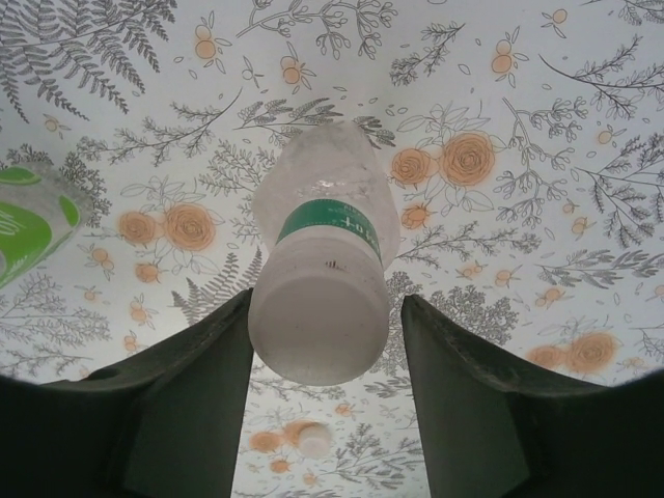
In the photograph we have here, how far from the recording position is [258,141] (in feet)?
0.954

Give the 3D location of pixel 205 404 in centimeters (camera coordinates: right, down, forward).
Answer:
(-2.8, 3.5, 9.0)

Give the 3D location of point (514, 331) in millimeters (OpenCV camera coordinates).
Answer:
(158, 74, 358)

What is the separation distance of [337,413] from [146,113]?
0.312 meters

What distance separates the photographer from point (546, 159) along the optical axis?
0.967ft

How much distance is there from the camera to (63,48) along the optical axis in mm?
266

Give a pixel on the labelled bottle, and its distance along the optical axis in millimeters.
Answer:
(324, 222), 151 millimeters

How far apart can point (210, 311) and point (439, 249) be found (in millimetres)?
200

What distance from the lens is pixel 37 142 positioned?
29.2 centimetres

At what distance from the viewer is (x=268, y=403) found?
393 mm

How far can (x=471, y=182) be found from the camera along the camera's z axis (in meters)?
0.302

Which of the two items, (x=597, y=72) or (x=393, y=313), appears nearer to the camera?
(x=597, y=72)

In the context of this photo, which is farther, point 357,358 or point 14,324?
point 14,324

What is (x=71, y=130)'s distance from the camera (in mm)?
288

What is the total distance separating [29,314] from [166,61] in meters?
0.254

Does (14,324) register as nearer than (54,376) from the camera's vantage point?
Yes

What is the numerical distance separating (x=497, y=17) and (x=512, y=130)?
73 millimetres

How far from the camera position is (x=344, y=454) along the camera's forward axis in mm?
423
